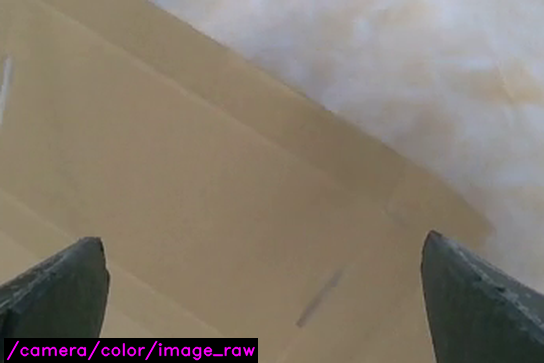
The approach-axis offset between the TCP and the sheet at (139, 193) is 11.2cm.
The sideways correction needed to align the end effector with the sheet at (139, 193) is 6.8cm left.
